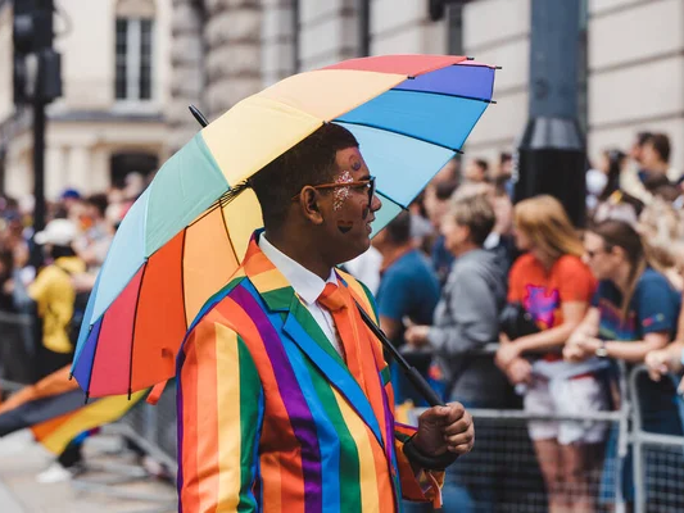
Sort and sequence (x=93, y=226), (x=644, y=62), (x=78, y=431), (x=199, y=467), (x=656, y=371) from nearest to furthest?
1. (x=199, y=467)
2. (x=656, y=371)
3. (x=78, y=431)
4. (x=644, y=62)
5. (x=93, y=226)

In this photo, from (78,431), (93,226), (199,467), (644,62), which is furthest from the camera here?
(93,226)

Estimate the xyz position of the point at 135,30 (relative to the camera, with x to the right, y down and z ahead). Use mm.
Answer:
(-6974, -7646, 44432)

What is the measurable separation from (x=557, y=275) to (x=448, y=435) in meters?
3.70

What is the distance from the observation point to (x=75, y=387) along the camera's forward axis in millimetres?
7868

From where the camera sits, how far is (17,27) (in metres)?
11.4

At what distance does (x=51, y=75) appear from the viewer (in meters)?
11.2

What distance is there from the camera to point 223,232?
3213 millimetres

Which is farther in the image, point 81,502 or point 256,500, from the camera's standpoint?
point 81,502

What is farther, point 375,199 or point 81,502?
point 81,502

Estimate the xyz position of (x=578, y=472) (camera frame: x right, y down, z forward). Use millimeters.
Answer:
(1123, 1028, 6233)

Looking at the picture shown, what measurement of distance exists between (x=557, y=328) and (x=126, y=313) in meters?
3.67

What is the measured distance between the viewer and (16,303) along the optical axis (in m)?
13.3

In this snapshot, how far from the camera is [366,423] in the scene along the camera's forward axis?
2720 millimetres

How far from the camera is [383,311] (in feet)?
22.9

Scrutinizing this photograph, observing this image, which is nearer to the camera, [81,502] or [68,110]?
[81,502]

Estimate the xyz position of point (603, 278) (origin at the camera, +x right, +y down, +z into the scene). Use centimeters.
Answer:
(126, 11, 631)

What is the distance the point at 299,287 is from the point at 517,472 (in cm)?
388

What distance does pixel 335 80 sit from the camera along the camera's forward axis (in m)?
2.80

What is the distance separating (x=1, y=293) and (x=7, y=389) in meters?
1.16

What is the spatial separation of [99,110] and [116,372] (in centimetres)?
4172

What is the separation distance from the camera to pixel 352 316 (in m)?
2.90

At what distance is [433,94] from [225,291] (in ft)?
2.97
